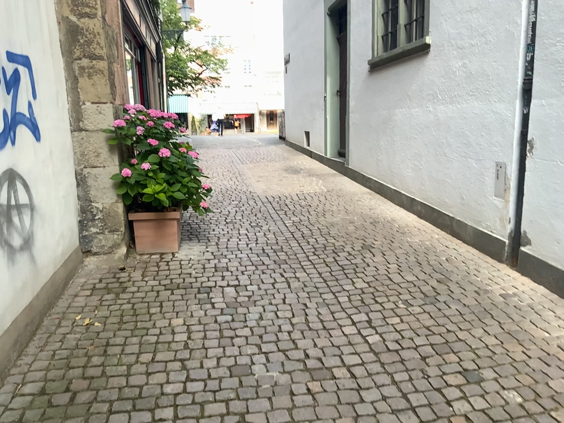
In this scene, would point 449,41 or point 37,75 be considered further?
point 449,41

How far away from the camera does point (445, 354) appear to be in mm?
2596

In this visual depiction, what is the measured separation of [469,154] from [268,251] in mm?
2027

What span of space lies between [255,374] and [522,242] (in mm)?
2362

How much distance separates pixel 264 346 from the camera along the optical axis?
9.01 ft

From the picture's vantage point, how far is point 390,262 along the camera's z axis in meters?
4.00

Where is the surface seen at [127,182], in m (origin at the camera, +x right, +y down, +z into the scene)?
(-1.27, -0.24, 3.97)

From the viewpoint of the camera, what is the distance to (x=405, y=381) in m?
2.39

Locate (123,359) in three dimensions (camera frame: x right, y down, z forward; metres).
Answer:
(-0.85, 0.81, 2.59)

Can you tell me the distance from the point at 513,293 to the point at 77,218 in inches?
134

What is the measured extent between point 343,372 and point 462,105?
9.56 ft

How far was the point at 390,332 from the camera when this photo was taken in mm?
2865

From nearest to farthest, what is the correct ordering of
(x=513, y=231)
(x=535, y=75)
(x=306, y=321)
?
(x=306, y=321)
(x=535, y=75)
(x=513, y=231)

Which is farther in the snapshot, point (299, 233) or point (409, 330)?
point (299, 233)

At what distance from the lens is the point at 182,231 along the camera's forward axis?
4.96 m

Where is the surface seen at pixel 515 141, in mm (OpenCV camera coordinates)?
(1817, -539, 3580)

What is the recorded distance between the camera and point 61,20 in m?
3.58

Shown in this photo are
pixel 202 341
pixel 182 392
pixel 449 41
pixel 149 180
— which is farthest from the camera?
pixel 449 41

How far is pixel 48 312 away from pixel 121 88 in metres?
1.97

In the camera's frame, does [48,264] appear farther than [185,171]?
No

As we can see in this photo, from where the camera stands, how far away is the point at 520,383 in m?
2.31

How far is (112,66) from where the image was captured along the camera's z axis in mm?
3881

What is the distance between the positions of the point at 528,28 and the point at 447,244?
1.93 metres
